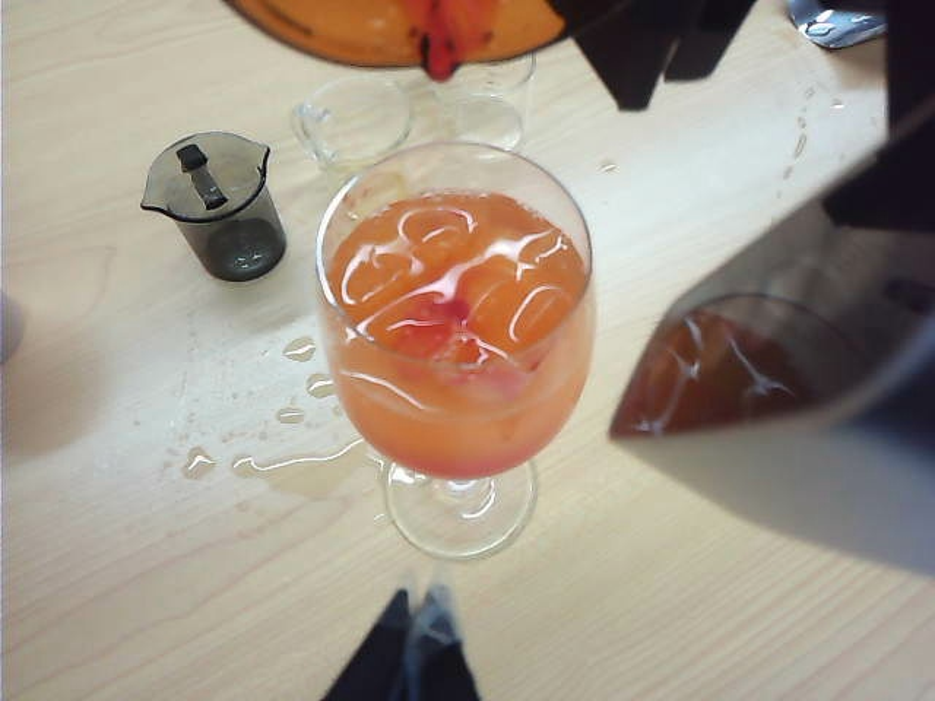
Along the tool axis, the goblet seen at [456, 342] sits beyond the tool tip by 3.2 inches.
For the TCP to aim directly at the goblet seen at [456, 342], the required in-plane correction is 0.1 inches to the right and 0.0 inches up.
